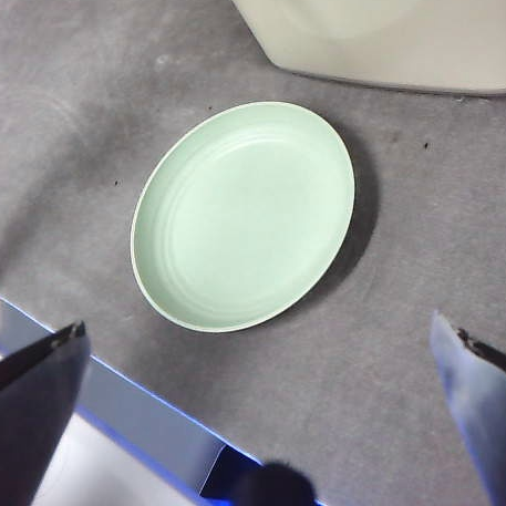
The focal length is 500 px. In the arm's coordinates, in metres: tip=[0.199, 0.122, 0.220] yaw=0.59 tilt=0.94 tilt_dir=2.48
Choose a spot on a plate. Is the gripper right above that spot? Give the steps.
Plate: pixel (246, 213)
Spot straight below the gripper: (398, 436)
Gap right in the image ≈ -0.101 m
Gap up in the image ≈ 0.173 m
Image right, in the arm's axes = (cos(yaw), sin(yaw)) = (cos(0.59), sin(0.59)) = (0.831, 0.556)
Image up, in the arm's axes = (-sin(yaw), cos(yaw)) = (-0.556, 0.831)
Move = gap right * image right + gap up * image up = -0.101 * (0.831, 0.556) + 0.173 * (-0.556, 0.831) = (-0.180, 0.088) m
New position = tip + move = (0.199, 0.122) + (-0.180, 0.088) = (0.019, 0.210) m
Length of the move = sqrt((-0.180)^2 + 0.088^2) = 0.200 m
Lined up (within 0.02 m)? 0.200 >= 0.02, so no
